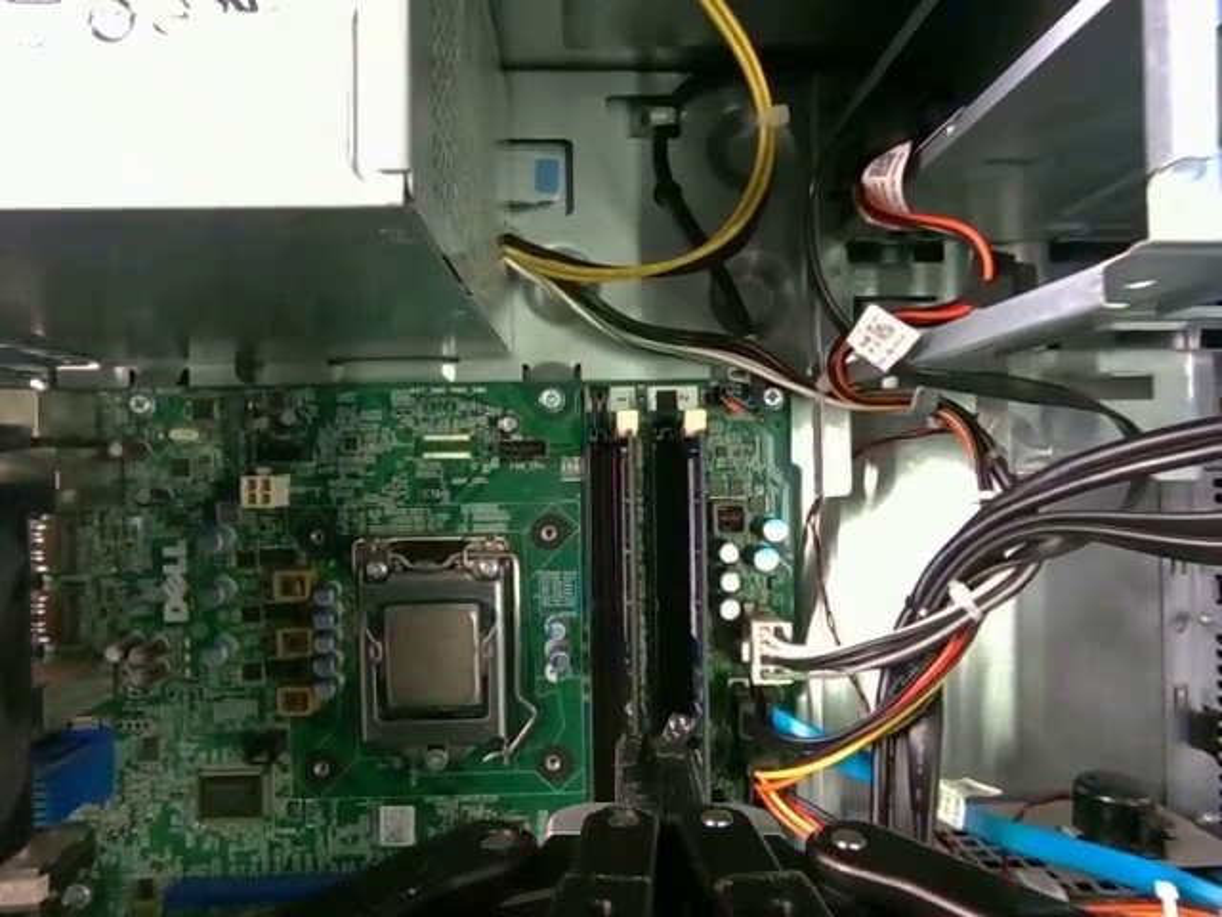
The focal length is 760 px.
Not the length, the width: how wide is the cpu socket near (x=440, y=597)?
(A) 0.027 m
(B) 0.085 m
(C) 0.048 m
C
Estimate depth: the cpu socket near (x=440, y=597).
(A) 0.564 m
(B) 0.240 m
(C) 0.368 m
B
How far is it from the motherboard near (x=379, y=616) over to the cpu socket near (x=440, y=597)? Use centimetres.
2.0 cm
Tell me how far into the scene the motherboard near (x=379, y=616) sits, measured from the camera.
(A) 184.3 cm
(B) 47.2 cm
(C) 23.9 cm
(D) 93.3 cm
C
